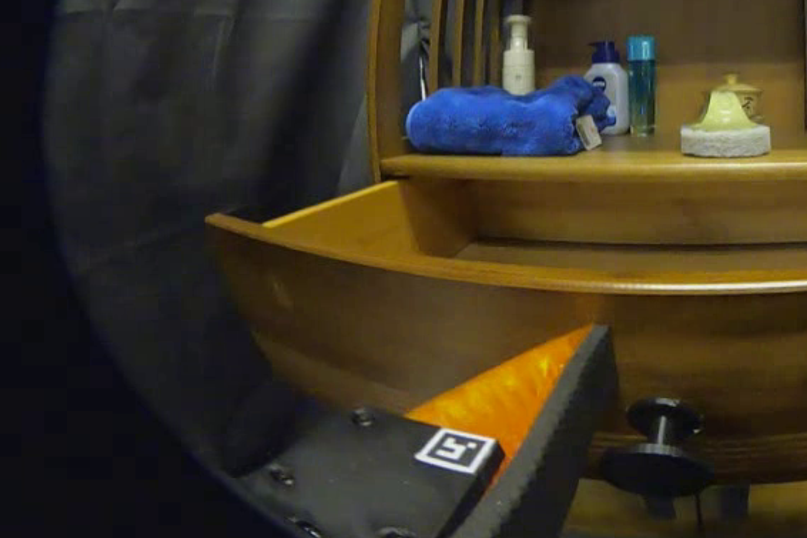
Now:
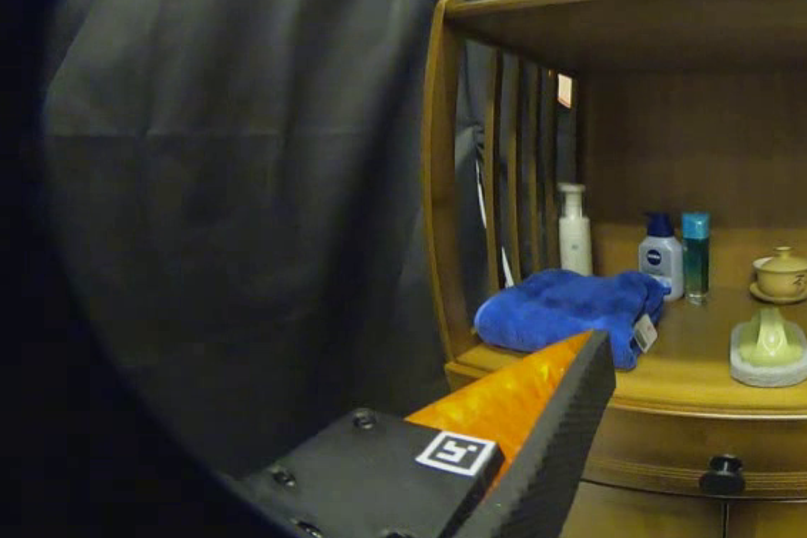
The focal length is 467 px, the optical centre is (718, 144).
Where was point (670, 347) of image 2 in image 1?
[614, 148]
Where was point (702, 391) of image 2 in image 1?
[652, 166]
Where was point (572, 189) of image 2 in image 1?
[518, 19]
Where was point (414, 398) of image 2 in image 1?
[355, 313]
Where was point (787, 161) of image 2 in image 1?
[731, 2]
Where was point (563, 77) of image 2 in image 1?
out of view
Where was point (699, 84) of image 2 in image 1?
out of view
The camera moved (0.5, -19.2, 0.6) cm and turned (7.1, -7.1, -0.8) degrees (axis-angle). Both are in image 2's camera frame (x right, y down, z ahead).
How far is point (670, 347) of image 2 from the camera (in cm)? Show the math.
Same point in image 1: (614, 148)
Lens distortion: too large to triangulate
Estimated depth ≈ 46.1 cm
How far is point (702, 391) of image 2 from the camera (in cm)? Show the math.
Same point in image 1: (652, 166)
Lens distortion: too large to triangulate
Estimated depth ≈ 36.2 cm
